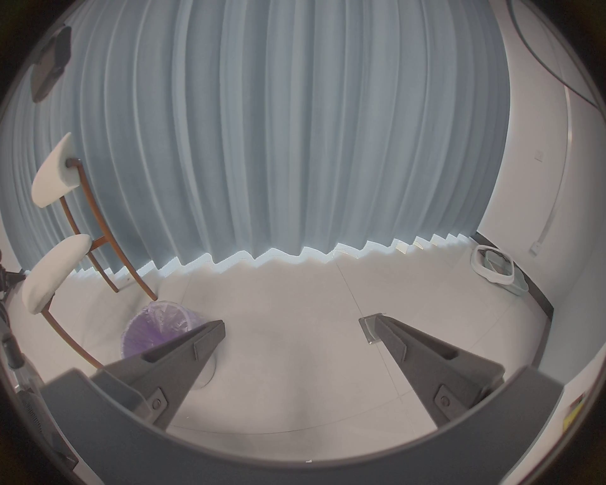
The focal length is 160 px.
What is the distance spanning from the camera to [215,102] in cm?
45.5

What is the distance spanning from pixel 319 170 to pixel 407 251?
757 mm

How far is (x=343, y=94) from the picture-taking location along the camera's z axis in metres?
0.474

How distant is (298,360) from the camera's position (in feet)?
1.578

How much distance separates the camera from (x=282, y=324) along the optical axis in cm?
59.0

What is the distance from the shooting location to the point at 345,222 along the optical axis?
34.02 inches

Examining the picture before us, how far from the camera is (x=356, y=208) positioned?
799mm

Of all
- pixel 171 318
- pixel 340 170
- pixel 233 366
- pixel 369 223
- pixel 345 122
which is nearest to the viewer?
pixel 171 318

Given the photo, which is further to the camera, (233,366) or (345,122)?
(345,122)

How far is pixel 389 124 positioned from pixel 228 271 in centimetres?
102.6

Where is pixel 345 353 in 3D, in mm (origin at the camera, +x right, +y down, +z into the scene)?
(150, 388, 498)

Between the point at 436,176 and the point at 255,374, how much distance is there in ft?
3.862

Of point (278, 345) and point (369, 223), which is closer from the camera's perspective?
point (278, 345)

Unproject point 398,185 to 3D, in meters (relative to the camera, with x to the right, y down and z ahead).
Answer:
(0.476, -0.284, 0.716)

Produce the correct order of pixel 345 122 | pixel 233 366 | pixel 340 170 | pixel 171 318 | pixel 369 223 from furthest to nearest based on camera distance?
pixel 369 223, pixel 340 170, pixel 345 122, pixel 233 366, pixel 171 318

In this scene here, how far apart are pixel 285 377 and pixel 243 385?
0.454 ft

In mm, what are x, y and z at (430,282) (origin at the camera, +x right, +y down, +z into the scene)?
(695, 212, 730)

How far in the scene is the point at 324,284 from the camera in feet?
2.488

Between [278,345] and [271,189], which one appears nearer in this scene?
[278,345]

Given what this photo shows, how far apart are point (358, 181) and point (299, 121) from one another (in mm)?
371

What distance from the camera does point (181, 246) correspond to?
2.363 feet

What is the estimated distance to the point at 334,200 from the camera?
0.729 m

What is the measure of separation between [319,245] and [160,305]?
75.4 cm
